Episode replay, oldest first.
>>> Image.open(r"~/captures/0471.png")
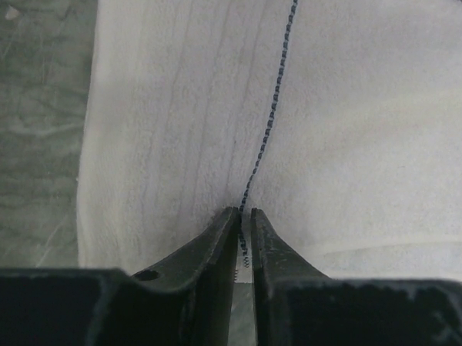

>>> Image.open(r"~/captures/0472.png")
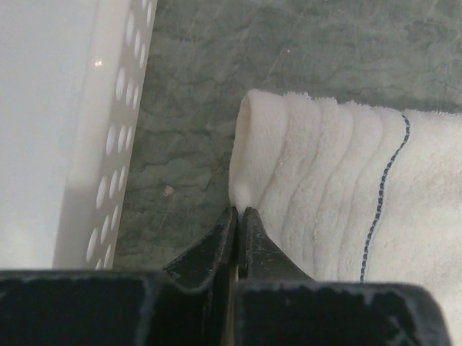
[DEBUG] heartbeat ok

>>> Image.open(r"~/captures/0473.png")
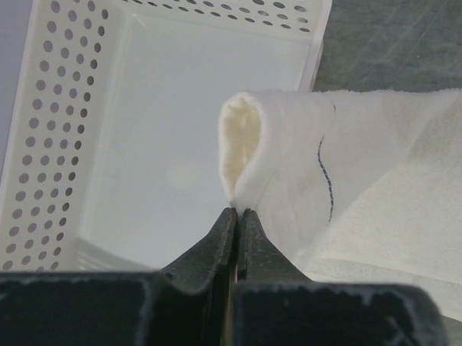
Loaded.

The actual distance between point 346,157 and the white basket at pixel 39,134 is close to 23.9 cm.
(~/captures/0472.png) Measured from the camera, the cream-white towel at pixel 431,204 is 15.6 cm away.
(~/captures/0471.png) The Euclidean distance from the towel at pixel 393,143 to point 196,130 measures 10.2 cm.
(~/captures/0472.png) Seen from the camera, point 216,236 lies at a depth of 10.5 cm.
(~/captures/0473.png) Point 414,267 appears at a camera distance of 24.6 cm.
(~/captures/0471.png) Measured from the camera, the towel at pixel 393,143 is 16.8 cm away.
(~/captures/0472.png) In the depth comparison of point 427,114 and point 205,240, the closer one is point 205,240.
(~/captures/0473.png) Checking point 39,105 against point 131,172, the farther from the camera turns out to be point 131,172.
